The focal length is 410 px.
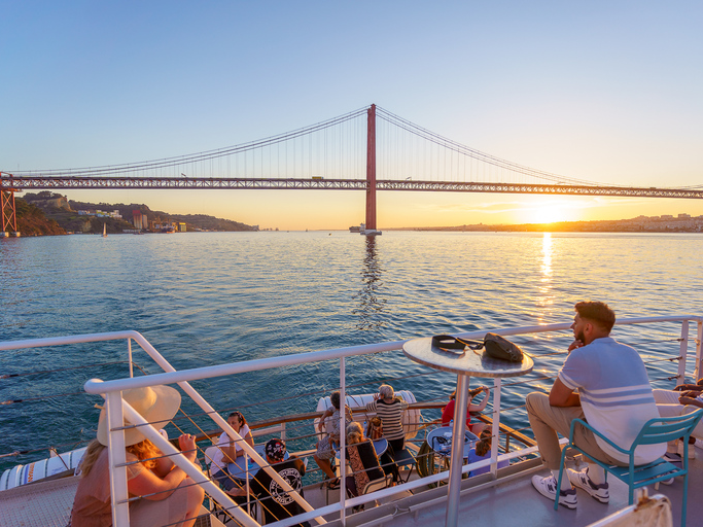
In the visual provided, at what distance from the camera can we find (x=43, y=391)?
848 cm

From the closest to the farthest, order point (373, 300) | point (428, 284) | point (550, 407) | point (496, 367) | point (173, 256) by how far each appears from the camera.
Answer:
point (496, 367), point (550, 407), point (373, 300), point (428, 284), point (173, 256)

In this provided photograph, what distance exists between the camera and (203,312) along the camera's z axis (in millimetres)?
15388

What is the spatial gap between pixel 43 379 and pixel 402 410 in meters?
8.99

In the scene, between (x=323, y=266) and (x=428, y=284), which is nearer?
(x=428, y=284)

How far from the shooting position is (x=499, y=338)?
1.52 m

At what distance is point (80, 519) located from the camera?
57.3 inches

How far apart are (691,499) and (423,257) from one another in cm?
3823

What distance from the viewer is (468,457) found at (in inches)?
131

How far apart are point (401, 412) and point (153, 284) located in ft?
70.6

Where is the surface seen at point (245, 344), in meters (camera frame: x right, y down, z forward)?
(-2.92, 2.24, 11.40)

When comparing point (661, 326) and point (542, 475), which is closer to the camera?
point (542, 475)

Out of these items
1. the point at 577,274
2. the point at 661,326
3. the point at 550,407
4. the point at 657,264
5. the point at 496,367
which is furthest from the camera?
the point at 657,264

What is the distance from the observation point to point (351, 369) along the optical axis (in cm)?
939

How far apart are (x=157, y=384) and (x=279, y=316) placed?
45.1 feet

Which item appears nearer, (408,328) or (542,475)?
(542,475)

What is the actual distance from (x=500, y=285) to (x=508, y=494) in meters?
20.7

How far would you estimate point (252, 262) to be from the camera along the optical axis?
35423 mm

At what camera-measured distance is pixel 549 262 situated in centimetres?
3497

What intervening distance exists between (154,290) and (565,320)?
59.6ft

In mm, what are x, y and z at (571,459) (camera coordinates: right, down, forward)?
(1356, 1207, 2474)

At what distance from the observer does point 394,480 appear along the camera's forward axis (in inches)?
129

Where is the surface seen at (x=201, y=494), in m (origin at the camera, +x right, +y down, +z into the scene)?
(-0.58, 0.89, 1.59)
